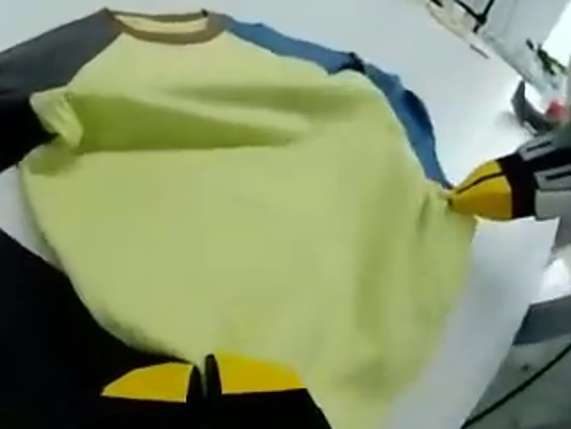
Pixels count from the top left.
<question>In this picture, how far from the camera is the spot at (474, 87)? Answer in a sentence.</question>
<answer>The depth of the spot at (474, 87) is 51.9 cm.</answer>
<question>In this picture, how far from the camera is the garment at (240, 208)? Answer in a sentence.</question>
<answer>The depth of the garment at (240, 208) is 17.7 cm.</answer>
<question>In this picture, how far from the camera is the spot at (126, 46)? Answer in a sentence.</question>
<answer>The depth of the spot at (126, 46) is 22.7 cm.</answer>
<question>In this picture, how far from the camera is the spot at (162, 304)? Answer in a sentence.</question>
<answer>The depth of the spot at (162, 304) is 12.5 cm.</answer>
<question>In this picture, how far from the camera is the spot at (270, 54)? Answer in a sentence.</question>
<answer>The depth of the spot at (270, 54) is 29.3 cm.</answer>
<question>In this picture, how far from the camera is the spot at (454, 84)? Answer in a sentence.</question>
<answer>The depth of the spot at (454, 84) is 47.7 cm.</answer>
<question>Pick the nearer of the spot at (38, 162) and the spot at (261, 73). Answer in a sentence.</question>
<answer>From the camera's viewpoint, the closer of the spot at (38, 162) and the spot at (261, 73) is the spot at (38, 162).</answer>
